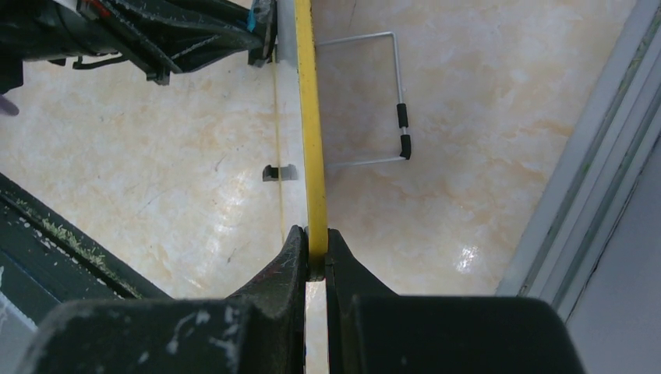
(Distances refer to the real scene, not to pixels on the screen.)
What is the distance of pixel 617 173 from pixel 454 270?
0.635 ft

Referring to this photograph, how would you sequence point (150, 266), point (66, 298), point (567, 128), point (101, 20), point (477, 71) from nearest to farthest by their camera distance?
point (101, 20) → point (567, 128) → point (477, 71) → point (150, 266) → point (66, 298)

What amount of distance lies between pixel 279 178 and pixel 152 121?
22.8 centimetres

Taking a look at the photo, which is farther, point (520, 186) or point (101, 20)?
point (520, 186)

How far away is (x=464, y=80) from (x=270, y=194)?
25.8 cm

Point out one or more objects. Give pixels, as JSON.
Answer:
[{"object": "metal wire stand", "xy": [403, 116]}]

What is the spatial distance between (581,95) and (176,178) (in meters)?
0.485

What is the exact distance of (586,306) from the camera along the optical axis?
342mm

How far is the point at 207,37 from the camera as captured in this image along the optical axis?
0.886ft

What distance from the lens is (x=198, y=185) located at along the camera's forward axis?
45.1 cm

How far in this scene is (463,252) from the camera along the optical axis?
0.344 meters

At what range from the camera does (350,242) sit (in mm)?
380

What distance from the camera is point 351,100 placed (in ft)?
1.302

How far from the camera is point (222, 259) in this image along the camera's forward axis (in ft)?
1.404

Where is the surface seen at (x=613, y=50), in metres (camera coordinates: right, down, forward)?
(0.274, -0.135, 0.323)

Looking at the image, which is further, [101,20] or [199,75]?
[199,75]

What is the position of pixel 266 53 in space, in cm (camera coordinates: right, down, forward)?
(-5.7, -12.2, 30.1)

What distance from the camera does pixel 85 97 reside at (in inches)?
21.16
